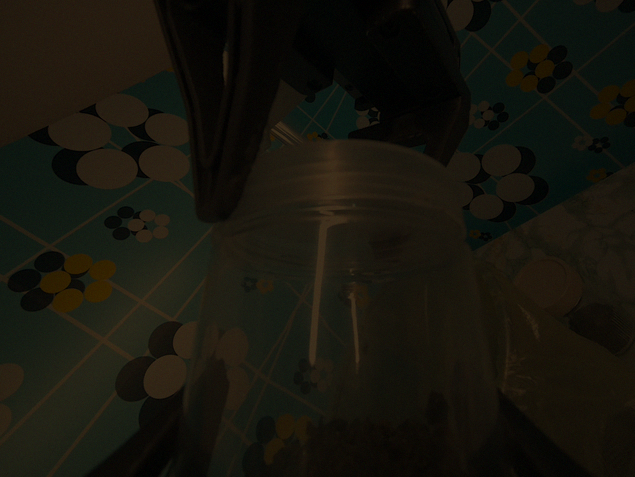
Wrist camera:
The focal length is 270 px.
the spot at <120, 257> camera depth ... 478 millimeters
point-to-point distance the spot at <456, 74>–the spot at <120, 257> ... 550 millimeters
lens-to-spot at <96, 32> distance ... 534 millimeters
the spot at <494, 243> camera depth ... 653 millimeters
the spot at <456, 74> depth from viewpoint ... 101 millimeters
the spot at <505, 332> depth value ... 188 millimeters
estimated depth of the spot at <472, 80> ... 505 millimeters
